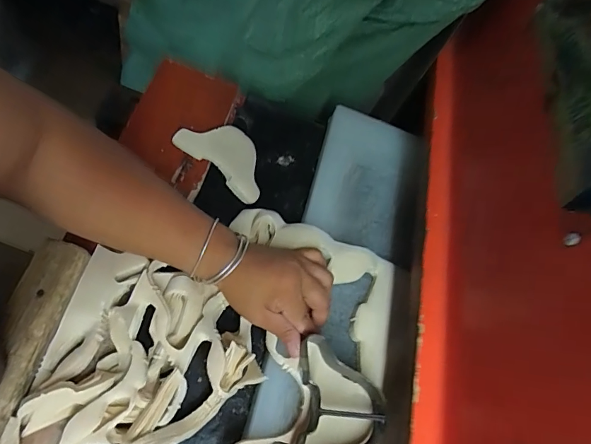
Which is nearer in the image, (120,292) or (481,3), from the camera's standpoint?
(120,292)

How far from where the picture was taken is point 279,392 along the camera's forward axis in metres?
0.40

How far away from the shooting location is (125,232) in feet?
1.19

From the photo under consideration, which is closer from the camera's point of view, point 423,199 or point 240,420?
point 240,420

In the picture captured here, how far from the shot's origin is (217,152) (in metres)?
0.50

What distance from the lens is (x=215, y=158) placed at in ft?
1.65

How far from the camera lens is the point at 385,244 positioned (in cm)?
51.1

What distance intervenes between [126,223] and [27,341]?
125 mm

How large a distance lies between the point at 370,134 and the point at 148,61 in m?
0.49

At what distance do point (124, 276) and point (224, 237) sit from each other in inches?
4.05

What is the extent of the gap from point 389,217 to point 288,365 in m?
0.23

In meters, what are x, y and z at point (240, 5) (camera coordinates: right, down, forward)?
(-0.086, -0.336, 0.629)

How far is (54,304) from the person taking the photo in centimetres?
35.6

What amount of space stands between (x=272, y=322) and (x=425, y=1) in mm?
421

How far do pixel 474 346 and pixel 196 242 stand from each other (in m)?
0.34

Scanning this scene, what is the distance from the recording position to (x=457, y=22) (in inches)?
20.12

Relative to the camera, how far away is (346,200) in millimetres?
526

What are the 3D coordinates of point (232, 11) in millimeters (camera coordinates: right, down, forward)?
(-98, -330, 635)

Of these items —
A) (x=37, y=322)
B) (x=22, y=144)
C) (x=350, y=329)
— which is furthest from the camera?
(x=350, y=329)

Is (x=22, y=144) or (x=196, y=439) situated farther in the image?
(x=196, y=439)

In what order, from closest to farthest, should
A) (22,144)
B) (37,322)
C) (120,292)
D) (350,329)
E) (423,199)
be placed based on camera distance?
(22,144), (37,322), (120,292), (350,329), (423,199)

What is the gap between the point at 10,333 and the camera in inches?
13.25

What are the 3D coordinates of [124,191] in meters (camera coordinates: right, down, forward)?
(-0.149, -0.026, 0.353)
